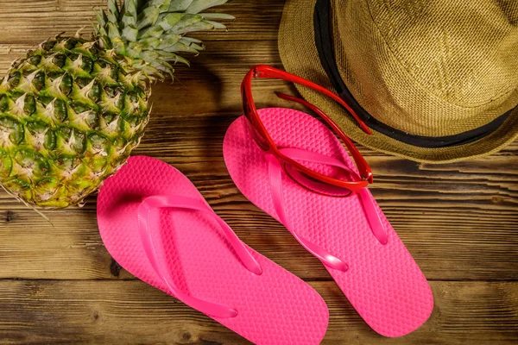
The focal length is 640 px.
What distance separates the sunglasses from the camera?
about 58.9 centimetres
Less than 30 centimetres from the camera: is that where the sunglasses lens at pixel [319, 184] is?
no
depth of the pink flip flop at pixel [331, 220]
about 60.0 centimetres
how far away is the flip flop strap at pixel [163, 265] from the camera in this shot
about 58.3 centimetres
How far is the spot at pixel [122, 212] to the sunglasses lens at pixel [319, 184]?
about 18.3 centimetres
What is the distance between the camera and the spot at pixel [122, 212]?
about 58.5 centimetres
